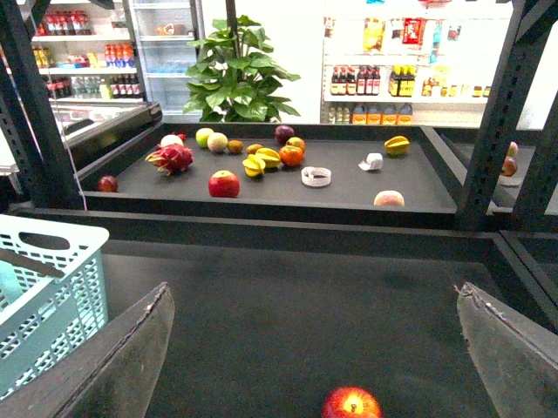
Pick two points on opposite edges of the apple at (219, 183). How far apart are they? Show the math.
Physical size ≈ 9.1 cm
Edge pixels: (208, 183), (239, 183)
Apparent size = 239 - 208 = 31 px
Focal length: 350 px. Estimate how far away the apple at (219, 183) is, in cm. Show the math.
Distance from the camera = focal length × physical size / apparent size = 350 × 9.1 / 31 = 102.7 cm
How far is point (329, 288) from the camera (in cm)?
70.8
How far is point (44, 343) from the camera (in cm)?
45.0
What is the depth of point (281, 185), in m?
1.120
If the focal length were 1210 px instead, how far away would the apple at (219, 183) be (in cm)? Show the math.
Distance from the camera = focal length × physical size / apparent size = 1210 × 9.1 / 31 = 355.2 cm
